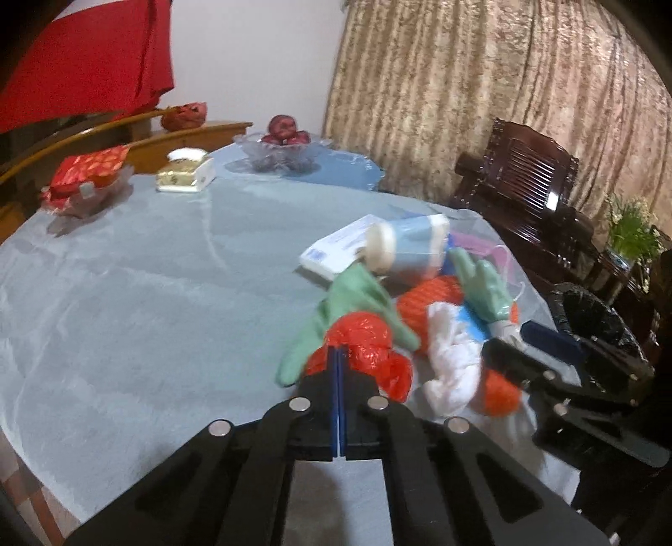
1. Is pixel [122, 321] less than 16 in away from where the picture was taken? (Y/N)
Y.
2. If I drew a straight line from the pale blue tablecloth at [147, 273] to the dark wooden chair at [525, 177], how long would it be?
78.1 in.
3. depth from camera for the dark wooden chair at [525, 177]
50.9 in.
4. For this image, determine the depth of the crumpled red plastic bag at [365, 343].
5.4 in.
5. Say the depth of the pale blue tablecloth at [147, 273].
9.6 in.
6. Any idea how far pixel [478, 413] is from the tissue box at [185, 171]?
23.3 in.
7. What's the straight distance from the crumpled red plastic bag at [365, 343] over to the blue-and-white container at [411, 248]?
5.2 in.
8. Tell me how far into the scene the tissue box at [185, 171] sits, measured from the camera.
16.4 in.
